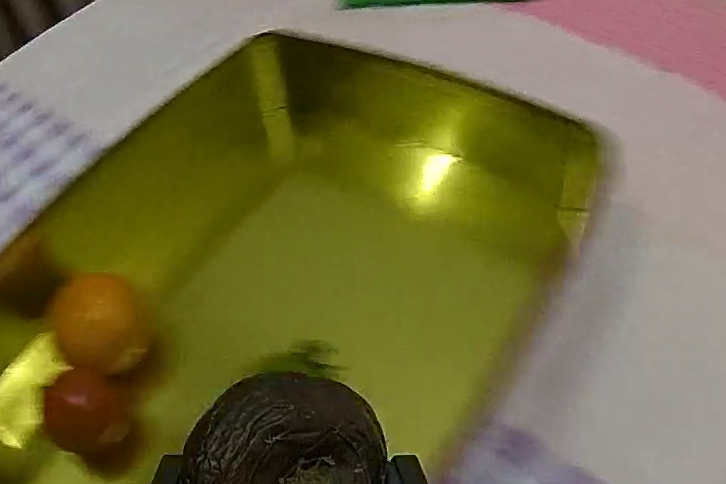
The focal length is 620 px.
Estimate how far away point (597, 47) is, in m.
0.315
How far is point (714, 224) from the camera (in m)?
0.230
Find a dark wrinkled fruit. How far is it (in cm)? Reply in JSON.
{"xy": [288, 454], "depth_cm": 10.9}
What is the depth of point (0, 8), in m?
0.954
